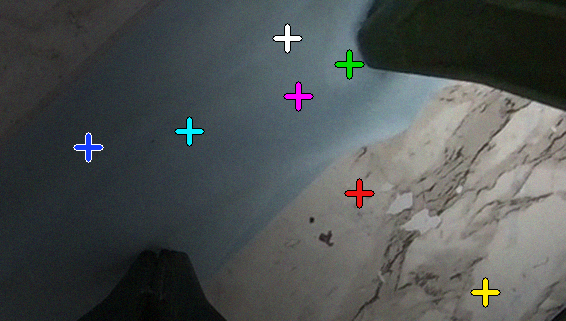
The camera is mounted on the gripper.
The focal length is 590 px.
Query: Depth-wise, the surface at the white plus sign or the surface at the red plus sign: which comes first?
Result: Looks like the surface at the white plus sign.
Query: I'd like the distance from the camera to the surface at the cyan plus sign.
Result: Around 0.14 m.
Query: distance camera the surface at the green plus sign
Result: About 0.16 m from the camera.
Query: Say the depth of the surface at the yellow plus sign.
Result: 0.20 m from the camera.
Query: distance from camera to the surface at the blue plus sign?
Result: Somewhere near 0.13 m.
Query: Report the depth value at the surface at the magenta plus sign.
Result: Roughly 0.15 m.
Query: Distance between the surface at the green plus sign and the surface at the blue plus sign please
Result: Approximately 0.07 m.
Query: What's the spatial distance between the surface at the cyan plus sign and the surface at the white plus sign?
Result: 0.03 m or so.
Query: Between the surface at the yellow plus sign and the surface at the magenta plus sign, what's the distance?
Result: I get 0.10 m.
